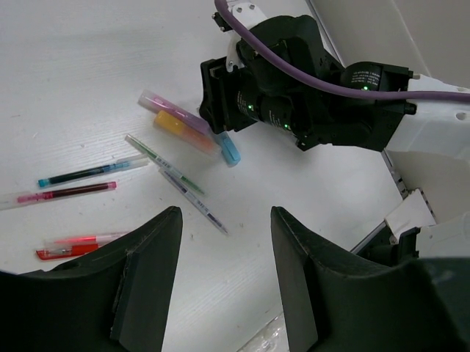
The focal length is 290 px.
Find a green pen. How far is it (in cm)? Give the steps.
Position in the image: (137, 144)
Edges: (126, 136), (203, 194)
Size in the image = sqrt((203 - 126)**2 + (194 - 136)**2) = 96 px
Actual size ~ 14.3 cm
Distance = focal length * actual size / size in the image = 290 * 14.3 / 96 = 43.2 cm
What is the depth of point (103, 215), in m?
0.377
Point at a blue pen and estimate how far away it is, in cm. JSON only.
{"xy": [141, 160], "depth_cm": 41.9}
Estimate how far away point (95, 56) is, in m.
0.428
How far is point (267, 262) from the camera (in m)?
0.484
